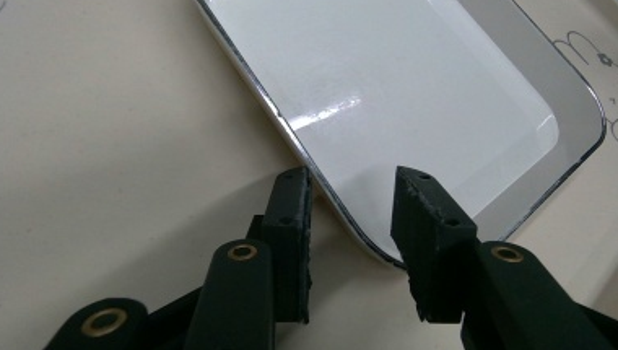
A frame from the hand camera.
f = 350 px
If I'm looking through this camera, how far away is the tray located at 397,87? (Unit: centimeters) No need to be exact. 16 centimeters
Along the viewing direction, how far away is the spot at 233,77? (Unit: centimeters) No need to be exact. 14 centimeters
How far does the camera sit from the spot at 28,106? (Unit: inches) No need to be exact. 4 inches
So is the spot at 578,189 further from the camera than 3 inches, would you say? Yes
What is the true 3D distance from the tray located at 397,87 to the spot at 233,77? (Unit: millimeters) 73 millimeters
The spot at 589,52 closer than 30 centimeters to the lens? Yes
